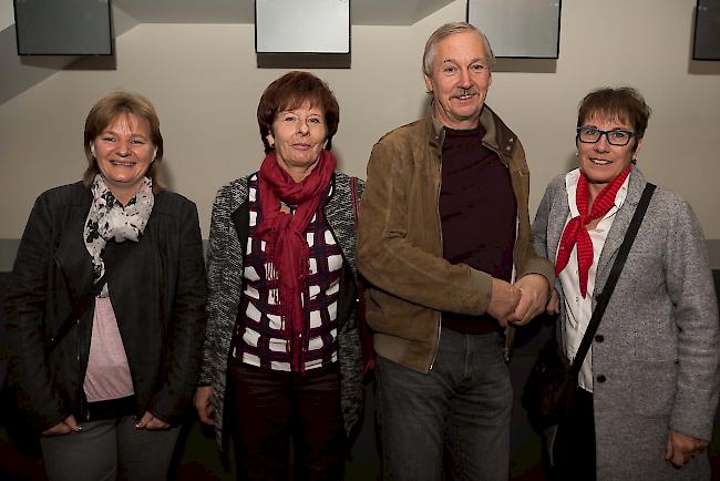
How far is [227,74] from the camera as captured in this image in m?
3.67

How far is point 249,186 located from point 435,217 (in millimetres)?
576

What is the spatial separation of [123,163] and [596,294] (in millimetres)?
1370

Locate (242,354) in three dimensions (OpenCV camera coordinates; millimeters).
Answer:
(-352, 339, 1846)

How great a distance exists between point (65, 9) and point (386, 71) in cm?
173

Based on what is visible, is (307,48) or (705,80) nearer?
(307,48)

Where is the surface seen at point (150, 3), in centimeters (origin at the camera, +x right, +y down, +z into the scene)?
(-112, -126, 330)

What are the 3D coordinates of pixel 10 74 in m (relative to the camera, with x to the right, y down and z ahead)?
(-1.94, -0.92, 3.43)

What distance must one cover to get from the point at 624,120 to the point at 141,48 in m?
2.88

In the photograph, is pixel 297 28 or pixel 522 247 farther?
pixel 297 28

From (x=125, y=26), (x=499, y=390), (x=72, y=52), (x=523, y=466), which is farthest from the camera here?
(x=125, y=26)

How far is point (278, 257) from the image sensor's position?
1758mm

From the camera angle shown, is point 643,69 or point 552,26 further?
point 643,69

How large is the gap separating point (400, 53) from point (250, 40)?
887 millimetres

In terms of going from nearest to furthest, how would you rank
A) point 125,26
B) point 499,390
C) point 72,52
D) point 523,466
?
point 499,390, point 523,466, point 72,52, point 125,26

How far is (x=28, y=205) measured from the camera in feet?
12.5

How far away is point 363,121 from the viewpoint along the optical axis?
375 cm

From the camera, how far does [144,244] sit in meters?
1.74

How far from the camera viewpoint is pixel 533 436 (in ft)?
7.61

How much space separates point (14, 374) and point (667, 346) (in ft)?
5.87

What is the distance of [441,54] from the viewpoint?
170 centimetres

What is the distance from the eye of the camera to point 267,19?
2994mm

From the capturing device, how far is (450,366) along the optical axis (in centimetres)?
172
